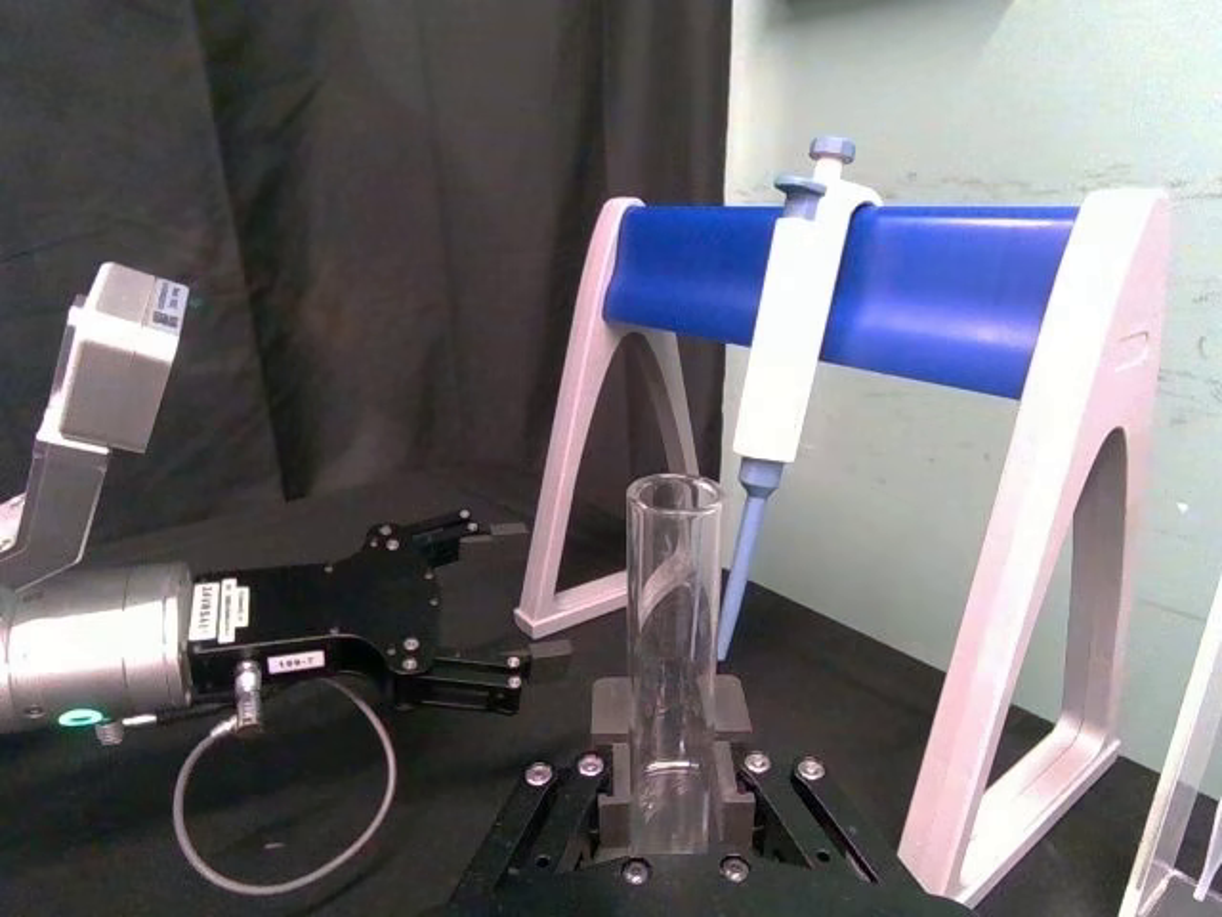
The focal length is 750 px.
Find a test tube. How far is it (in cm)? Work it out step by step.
Location: (663, 705)
Endpoints: (629, 663), (714, 664)
Apparent size = √((714 − 629)² + (664 − 663)²) = 85 px
Actual size ≈ 1.6 cm
Distance from the camera = focal length × actual size ÷ apparent size = 750 × 1.6 ÷ 85 = 14.1 cm
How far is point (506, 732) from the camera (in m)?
0.41
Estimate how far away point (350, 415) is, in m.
0.74
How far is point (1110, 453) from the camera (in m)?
0.28
